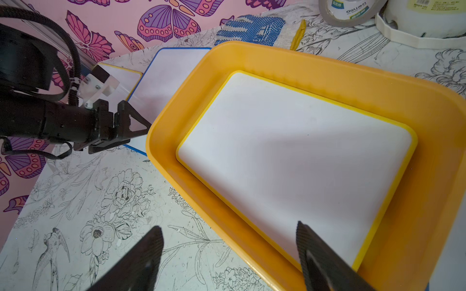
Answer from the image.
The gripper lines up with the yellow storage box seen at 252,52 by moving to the right.
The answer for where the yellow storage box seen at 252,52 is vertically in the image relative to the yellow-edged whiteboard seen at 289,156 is up.
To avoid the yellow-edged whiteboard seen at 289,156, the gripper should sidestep left.
